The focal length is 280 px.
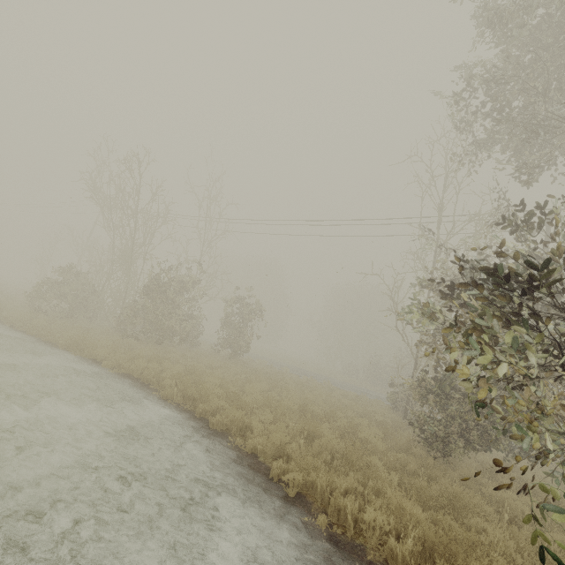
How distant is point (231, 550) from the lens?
12.6 feet

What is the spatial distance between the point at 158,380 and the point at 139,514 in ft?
22.4

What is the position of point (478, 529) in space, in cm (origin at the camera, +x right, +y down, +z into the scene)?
(367, 463, 530)

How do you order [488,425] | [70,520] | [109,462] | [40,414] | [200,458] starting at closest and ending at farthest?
[70,520] < [109,462] < [200,458] < [40,414] < [488,425]

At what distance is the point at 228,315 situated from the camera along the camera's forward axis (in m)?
19.3

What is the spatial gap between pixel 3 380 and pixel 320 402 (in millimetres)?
10882

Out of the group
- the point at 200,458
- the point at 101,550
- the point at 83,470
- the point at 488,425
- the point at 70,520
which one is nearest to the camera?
the point at 101,550

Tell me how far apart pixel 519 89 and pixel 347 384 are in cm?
2275

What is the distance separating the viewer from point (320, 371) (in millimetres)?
32719

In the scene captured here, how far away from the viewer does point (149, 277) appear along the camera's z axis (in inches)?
613

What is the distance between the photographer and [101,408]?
7379mm

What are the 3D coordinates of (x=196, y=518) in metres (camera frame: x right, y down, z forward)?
(-1.30, 3.57, 4.27)

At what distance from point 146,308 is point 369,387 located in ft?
78.8

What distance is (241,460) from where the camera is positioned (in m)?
6.24

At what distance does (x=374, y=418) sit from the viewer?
12.8 metres

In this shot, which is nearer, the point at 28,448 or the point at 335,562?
the point at 335,562

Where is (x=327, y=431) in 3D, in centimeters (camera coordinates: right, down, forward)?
(137, 447, 849)

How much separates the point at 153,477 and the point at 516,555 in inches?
241

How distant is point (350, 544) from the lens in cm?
438

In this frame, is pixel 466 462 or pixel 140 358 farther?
pixel 140 358

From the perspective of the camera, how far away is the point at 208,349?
2205 centimetres

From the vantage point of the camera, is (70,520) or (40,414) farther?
(40,414)

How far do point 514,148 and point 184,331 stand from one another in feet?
59.3
